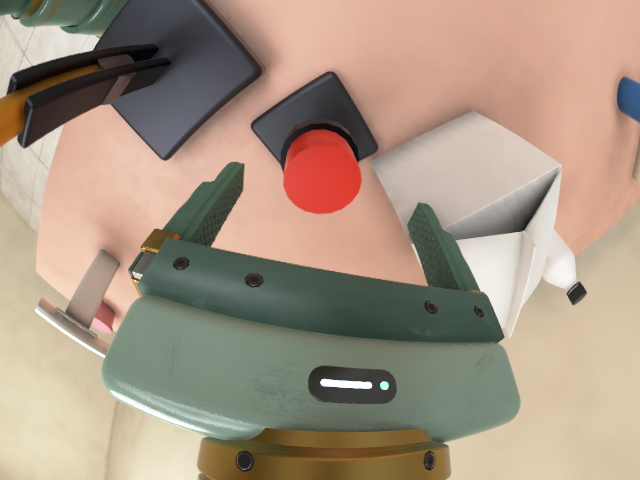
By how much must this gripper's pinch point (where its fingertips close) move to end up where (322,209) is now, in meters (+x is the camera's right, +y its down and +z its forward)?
(-0.006, 0.007, 0.023)

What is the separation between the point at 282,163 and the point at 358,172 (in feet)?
0.21

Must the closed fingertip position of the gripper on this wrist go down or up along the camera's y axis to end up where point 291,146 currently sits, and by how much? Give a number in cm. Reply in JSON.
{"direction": "up", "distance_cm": 3.9}

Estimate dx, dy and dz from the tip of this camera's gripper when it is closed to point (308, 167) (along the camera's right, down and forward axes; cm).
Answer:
(-1.5, -1.7, 0.0)

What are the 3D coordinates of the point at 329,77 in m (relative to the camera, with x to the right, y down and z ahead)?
(0.009, -0.147, 0.188)

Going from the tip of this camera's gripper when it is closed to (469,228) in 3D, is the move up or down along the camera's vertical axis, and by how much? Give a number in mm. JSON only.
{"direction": "down", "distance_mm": 20}

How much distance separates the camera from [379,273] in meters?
0.39

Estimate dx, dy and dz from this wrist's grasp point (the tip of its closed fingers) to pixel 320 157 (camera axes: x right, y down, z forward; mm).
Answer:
(-7, -23, -4)

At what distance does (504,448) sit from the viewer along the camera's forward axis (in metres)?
0.34

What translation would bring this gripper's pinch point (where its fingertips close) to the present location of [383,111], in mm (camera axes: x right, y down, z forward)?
(57, -102, 70)

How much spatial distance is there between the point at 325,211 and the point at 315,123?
0.07m

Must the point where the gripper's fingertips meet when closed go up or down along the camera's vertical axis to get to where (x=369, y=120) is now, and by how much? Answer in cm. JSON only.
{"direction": "up", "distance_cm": 9.3}

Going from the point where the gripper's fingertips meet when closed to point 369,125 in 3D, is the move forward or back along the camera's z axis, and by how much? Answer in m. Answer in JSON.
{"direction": "forward", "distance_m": 0.081}

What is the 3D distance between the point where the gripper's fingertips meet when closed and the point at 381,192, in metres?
0.15

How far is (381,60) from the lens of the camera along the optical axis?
0.603ft

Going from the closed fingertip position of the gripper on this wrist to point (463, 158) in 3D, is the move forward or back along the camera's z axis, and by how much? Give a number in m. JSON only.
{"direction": "forward", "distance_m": 0.027}

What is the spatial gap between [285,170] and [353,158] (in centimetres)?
4.3

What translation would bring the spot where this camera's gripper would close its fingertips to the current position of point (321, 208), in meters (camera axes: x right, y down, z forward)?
(-0.006, 0.006, 0.022)

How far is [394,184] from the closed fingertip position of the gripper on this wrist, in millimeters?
86

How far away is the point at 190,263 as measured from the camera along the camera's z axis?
0.06 metres
